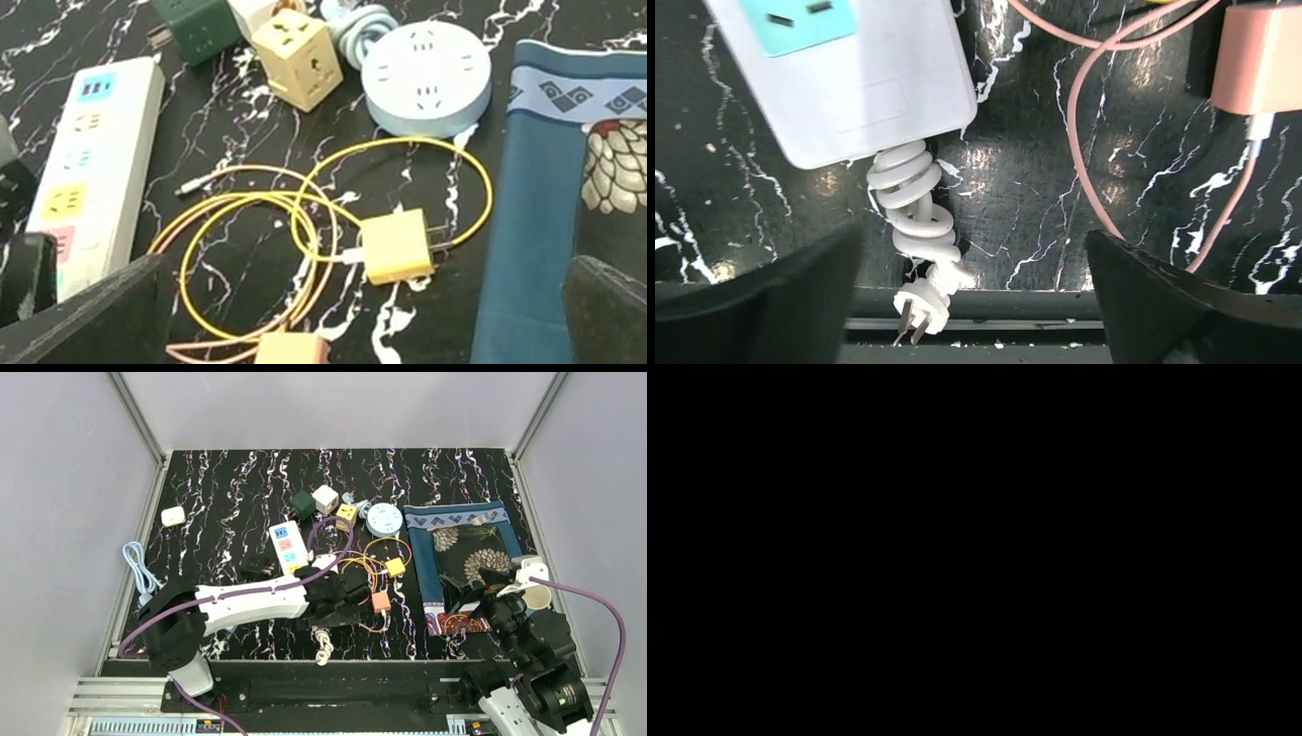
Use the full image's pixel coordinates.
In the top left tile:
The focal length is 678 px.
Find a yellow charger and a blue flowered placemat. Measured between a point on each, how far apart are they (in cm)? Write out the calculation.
Yellow charger: at (398, 247), depth ≈ 43.7 cm
Blue flowered placemat: at (644, 138), depth ≈ 45.9 cm
Offset across the image ≈ 18.3 cm
Depth offset = 45.9 - 43.7 = 2.2 cm
Distance = √(offset across the image² + depth offset²) = √(18.3² + 2.2²) = 18.4 cm
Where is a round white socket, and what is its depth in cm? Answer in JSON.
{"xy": [423, 74], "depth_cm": 52.3}
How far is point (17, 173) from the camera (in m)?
0.569
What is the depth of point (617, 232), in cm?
42.9
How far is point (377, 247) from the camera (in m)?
0.441
